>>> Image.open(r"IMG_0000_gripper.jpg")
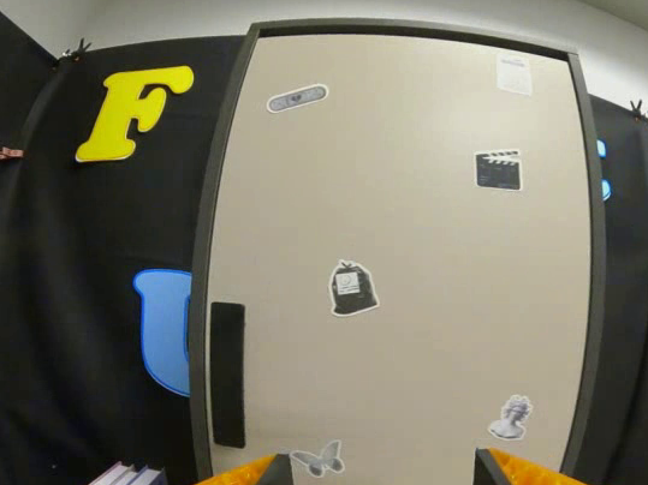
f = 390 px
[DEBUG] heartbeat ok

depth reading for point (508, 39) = 344 millimeters
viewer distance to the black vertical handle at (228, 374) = 315 millimeters
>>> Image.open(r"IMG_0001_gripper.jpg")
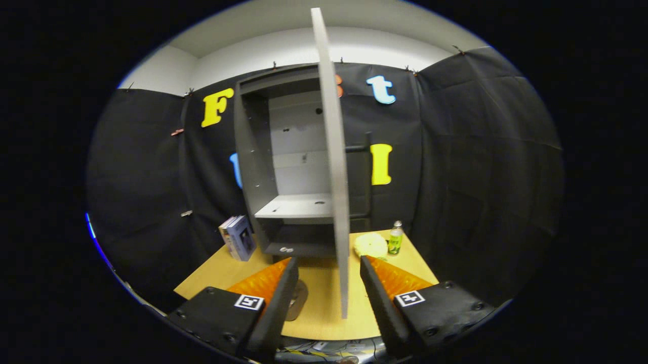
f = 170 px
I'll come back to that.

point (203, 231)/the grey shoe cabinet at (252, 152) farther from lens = point (203, 231)
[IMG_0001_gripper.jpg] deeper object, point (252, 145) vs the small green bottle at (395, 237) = the small green bottle at (395, 237)
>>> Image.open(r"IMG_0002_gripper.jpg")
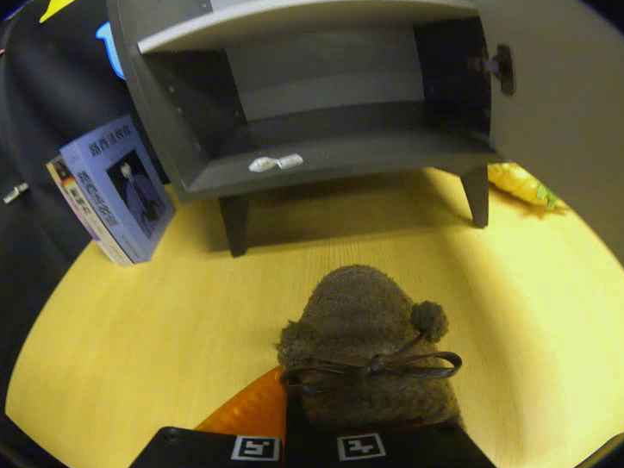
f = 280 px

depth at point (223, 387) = 215 millimeters
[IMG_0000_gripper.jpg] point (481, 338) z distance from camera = 303 millimeters
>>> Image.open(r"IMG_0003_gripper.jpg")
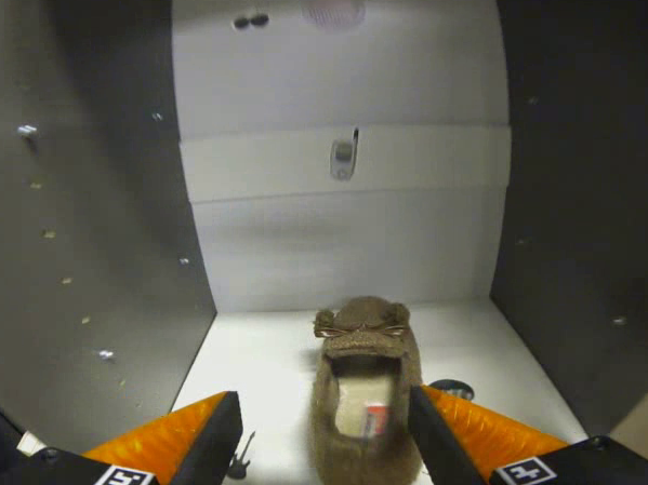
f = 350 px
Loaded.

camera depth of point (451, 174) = 340 millimeters
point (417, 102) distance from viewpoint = 309 millimeters
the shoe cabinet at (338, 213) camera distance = 364 millimeters
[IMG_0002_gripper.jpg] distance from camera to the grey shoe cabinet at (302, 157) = 290 millimeters
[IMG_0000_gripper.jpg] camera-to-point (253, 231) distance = 340 millimeters
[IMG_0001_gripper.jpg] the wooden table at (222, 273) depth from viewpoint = 601 millimeters
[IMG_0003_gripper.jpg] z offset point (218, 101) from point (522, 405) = 85 millimeters
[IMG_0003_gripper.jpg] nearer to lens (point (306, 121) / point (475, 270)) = point (306, 121)
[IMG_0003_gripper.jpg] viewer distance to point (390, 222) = 366 millimeters
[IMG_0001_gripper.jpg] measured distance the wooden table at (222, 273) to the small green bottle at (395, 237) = 867 millimeters
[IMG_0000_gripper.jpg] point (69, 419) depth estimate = 661 millimeters
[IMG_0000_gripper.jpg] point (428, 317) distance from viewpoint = 311 millimeters
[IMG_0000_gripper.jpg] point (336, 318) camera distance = 319 millimeters
